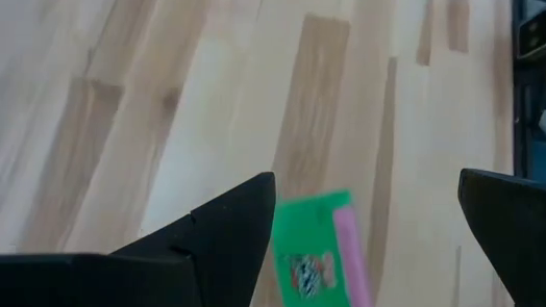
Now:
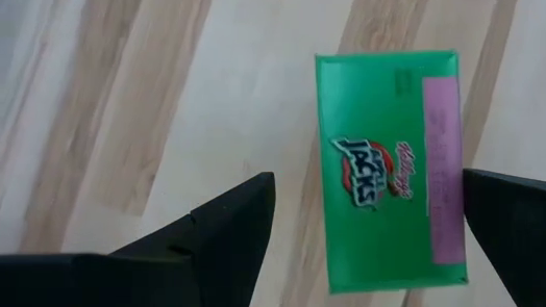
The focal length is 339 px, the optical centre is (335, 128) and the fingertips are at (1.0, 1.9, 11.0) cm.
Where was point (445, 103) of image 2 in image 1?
[348, 223]
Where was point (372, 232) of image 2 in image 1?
out of view
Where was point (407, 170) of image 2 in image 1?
[332, 269]
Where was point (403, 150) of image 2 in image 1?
[327, 258]
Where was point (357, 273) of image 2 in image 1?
out of view
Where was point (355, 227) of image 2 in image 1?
out of view
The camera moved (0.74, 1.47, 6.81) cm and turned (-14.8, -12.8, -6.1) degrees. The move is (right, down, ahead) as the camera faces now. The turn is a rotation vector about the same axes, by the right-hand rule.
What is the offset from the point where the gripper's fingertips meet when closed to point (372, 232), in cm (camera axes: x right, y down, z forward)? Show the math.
Same point in image 1: out of view, so can't triangulate
Depth by eye ~ 9.6 cm
Right of the camera = (x - centre x) * depth / focal length = (372 - 335) * 9.6 / 339 = 1.0 cm
Down from the camera = (y - centre y) * depth / focal length = (232 - 128) * 9.6 / 339 = 2.9 cm
From the fingertips = (right, down, depth) - fingertips = (1.0, 2.9, 9.6) - (1.0, 1.9, 11.0) = (0.0, 1.0, -1.4) cm
Would the fingertips close on that exact spot? yes
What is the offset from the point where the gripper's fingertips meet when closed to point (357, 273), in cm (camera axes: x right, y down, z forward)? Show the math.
Same point in image 1: out of view, so can't triangulate
Depth by eye ~ 9.7 cm
Right of the camera = (x - centre x) * depth / focal length = (357 - 335) * 9.7 / 339 = 0.6 cm
Down from the camera = (y - centre y) * depth / focal length = (273 - 128) * 9.7 / 339 = 4.1 cm
From the fingertips = (right, down, depth) - fingertips = (0.6, 4.1, 9.7) - (1.0, 1.9, 11.0) = (-0.4, 2.2, -1.3) cm
Would the fingertips close on that exact spot? maybe
